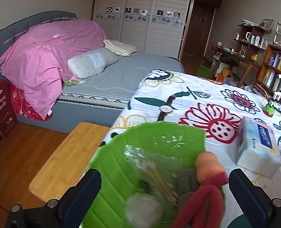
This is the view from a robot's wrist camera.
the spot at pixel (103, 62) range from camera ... 1538 mm
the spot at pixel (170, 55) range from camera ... 3480 mm
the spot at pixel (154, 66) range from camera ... 1848 mm
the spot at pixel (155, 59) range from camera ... 2156 mm
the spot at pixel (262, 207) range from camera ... 50 mm
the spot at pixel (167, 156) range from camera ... 240 mm
